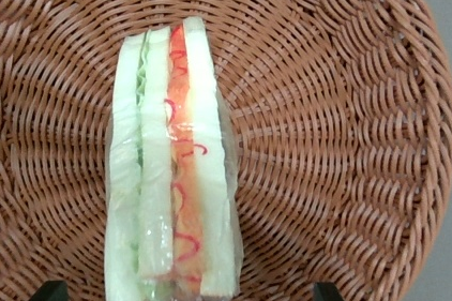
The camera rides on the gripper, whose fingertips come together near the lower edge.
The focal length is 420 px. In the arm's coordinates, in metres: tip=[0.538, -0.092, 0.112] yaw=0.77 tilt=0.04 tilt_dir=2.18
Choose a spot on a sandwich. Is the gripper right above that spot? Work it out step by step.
Sandwich: pixel (169, 183)
Going straight down, the gripper lands at: (193, 288)
Error right in the picture ≈ -0.009 m
Error up in the picture ≈ 0.039 m
Picture right, in the arm's axes = (cos(yaw), sin(yaw)) = (cos(0.77), sin(0.77)) = (0.718, 0.696)
Picture up, in the arm's axes = (-sin(yaw), cos(yaw)) = (-0.696, 0.718)
Move = error right · picture right + error up · picture up = -0.009 · (0.718, 0.696) + 0.039 · (-0.696, 0.718) = (-0.034, 0.022) m
Target = tip + move = (0.538, -0.092) + (-0.034, 0.022) = (0.504, -0.070) m
Distance to move = √((-0.034)² + 0.022²) = 0.040 m
Lined up (within 0.02 m)? 0.040 ≥ 0.02, so no
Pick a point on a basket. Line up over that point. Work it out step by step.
Basket: pixel (341, 98)
Going straight down, the gripper lands at: (193, 288)
Error right in the picture ≈ 0.084 m
Error up in the picture ≈ 0.074 m
Picture right, in the arm's axes = (cos(yaw), sin(yaw)) = (cos(0.77), sin(0.77)) = (0.718, 0.696)
Picture up, in the arm's axes = (-sin(yaw), cos(yaw)) = (-0.696, 0.718)
Move = error right · picture right + error up · picture up = 0.084 · (0.718, 0.696) + 0.074 · (-0.696, 0.718) = (0.009, 0.112) m
Target = tip + move = (0.538, -0.092) + (0.009, 0.112) = (0.547, 0.020) m
Distance to move = √(0.009² + 0.112²) = 0.112 m
Lined up already (within 0.02 m)? 0.112 ≥ 0.02, so no
